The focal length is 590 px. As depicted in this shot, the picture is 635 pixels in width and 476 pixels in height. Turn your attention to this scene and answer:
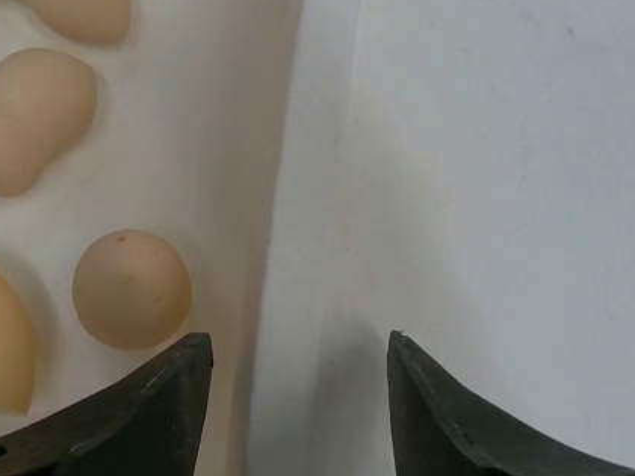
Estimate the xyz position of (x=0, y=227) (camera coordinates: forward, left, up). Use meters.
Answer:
(0.199, 0.106, 0.003)

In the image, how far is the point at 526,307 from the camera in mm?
168

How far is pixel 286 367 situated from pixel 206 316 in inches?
3.41

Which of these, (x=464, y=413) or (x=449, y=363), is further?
(x=449, y=363)

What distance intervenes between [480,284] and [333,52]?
0.07 metres

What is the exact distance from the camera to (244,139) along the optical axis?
0.23m

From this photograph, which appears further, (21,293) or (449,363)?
(21,293)

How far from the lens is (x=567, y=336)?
0.17 meters

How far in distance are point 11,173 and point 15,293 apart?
0.04 metres

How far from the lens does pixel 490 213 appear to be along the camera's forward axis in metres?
0.17

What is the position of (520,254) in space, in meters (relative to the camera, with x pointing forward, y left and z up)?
(0.172, -0.059, -0.005)

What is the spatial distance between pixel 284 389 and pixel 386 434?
3.2cm

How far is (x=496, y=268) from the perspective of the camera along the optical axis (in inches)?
6.63

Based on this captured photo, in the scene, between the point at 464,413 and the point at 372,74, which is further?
the point at 372,74

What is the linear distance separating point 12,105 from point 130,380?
4.69 inches

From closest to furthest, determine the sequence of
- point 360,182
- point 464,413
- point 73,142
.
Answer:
point 464,413 < point 360,182 < point 73,142

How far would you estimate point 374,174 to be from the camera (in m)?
0.17

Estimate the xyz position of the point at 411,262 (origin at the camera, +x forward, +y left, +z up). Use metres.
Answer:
(0.161, -0.026, -0.007)

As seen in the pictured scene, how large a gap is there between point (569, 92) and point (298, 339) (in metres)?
0.12

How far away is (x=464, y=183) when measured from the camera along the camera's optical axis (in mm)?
174

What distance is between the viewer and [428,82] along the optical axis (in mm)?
176

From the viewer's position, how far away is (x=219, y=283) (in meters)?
0.22

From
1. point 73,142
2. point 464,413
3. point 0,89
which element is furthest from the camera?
point 73,142
